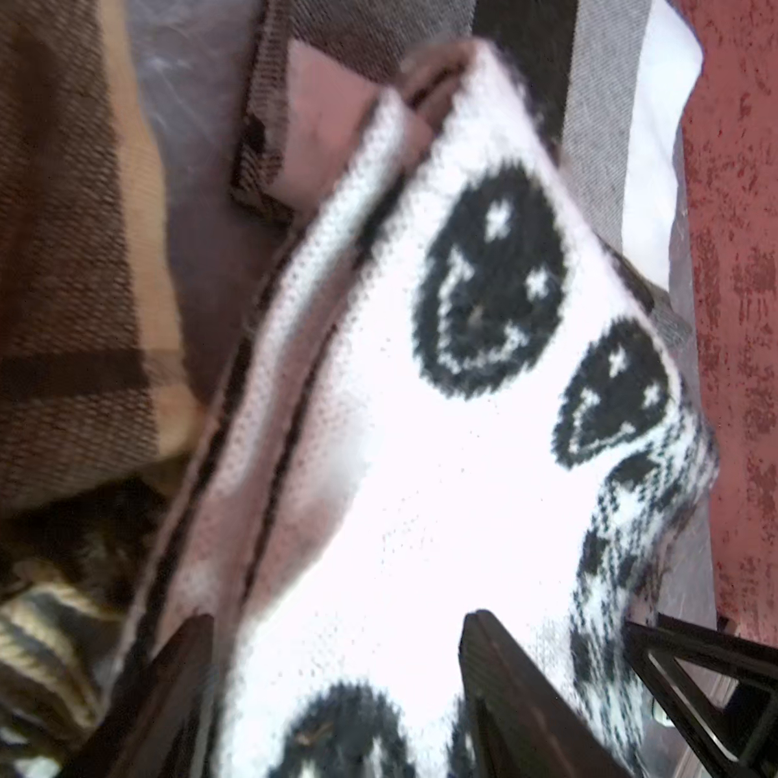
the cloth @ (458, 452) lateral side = right
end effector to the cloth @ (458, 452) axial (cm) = 5.2
